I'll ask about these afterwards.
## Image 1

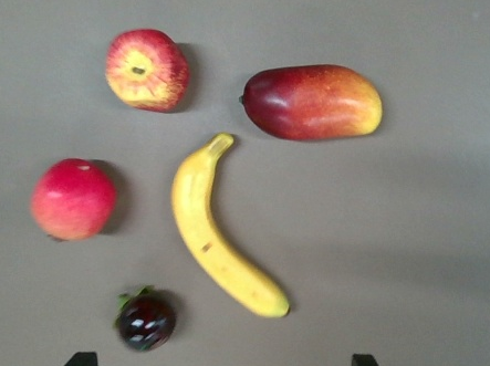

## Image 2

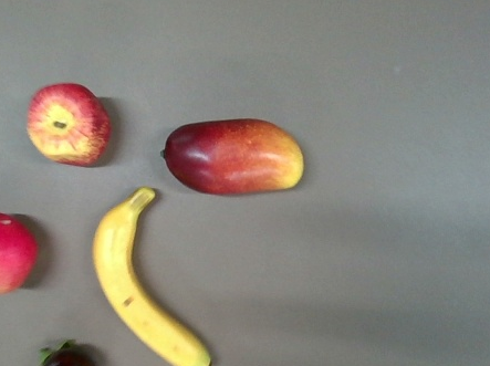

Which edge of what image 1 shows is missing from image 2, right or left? left
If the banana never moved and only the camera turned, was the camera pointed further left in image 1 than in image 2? yes
